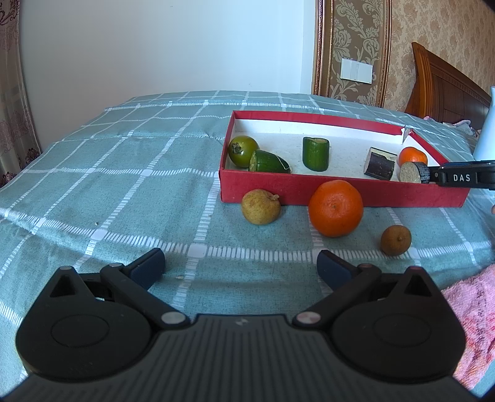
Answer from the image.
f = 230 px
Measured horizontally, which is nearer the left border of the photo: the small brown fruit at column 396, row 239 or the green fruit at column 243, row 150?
The green fruit
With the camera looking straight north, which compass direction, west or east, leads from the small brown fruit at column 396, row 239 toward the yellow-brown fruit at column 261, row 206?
West
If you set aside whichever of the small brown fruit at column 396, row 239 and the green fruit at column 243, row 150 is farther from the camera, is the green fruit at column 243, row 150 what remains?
No
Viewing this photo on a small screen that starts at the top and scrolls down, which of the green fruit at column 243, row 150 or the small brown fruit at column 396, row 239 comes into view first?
The green fruit
